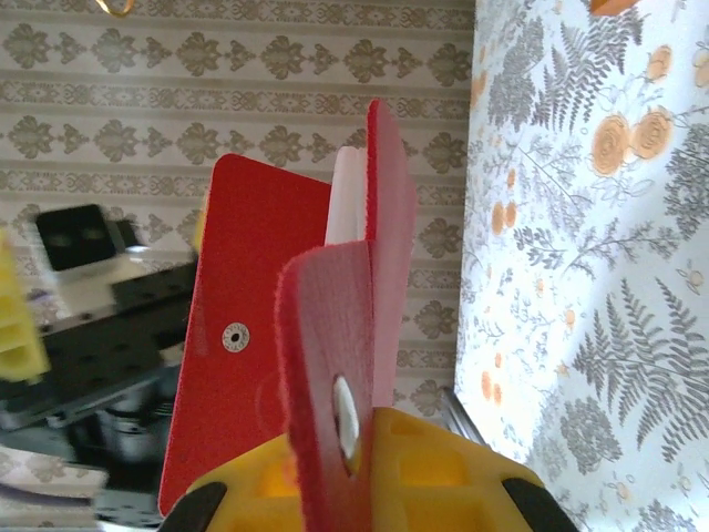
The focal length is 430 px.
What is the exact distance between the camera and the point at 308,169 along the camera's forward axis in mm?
719

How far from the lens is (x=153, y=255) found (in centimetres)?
72.9

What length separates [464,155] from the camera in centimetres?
72.0

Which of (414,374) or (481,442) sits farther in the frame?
(414,374)

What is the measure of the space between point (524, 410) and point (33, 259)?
2.597 ft

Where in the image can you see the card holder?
(261, 334)

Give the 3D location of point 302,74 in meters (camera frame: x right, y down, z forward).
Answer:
(-0.089, -0.311, 0.702)

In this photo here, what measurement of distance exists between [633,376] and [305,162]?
1.886 feet

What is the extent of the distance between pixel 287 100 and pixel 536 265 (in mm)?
495

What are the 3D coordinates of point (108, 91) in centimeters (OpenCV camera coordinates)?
(-40.8, -28.4, 69.9)

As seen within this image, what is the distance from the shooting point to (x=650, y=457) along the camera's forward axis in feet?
0.801

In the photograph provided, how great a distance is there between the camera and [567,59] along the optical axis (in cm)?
34.9

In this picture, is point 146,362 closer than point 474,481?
No

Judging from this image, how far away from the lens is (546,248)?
0.381 m

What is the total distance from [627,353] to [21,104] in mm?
897

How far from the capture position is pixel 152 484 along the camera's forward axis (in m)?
0.289

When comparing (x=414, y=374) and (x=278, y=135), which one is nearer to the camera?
(x=278, y=135)

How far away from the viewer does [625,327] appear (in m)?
0.269
